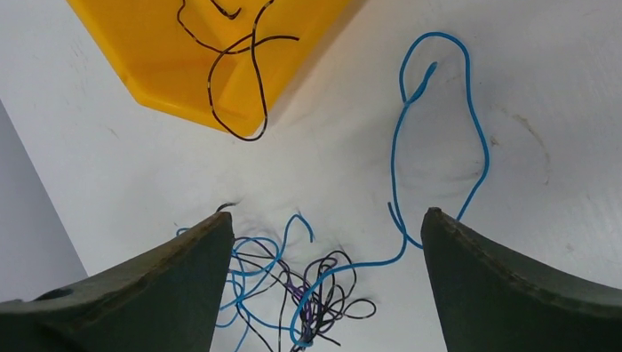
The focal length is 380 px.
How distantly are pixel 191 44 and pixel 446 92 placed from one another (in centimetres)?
15.9

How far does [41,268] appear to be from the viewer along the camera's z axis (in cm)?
59.1

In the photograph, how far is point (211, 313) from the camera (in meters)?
0.124

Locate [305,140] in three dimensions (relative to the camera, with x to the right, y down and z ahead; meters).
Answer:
(-0.003, -0.024, 0.252)

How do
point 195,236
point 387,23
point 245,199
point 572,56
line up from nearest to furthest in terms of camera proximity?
1. point 195,236
2. point 572,56
3. point 387,23
4. point 245,199

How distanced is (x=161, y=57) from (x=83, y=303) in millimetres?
190

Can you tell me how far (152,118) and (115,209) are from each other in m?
0.158

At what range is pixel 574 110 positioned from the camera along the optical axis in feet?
0.518

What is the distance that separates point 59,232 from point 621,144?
70.6 centimetres

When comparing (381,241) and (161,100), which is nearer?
(161,100)

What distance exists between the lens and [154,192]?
38.9cm

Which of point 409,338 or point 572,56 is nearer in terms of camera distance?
point 572,56

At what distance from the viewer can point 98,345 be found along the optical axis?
0.215 feet

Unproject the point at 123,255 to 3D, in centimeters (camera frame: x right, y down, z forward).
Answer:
(-22.9, 9.7, 48.0)

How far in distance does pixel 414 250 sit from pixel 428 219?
8.8cm

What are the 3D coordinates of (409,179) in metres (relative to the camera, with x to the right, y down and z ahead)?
(0.056, 0.002, 0.215)

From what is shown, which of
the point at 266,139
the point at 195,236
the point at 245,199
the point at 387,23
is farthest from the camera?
the point at 245,199

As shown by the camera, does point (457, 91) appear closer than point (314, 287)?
Yes

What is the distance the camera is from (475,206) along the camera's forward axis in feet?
0.645

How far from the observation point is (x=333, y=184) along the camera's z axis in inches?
9.83

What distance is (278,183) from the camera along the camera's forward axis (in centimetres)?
27.9

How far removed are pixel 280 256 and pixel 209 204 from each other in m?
0.083

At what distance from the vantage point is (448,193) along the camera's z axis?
204 mm
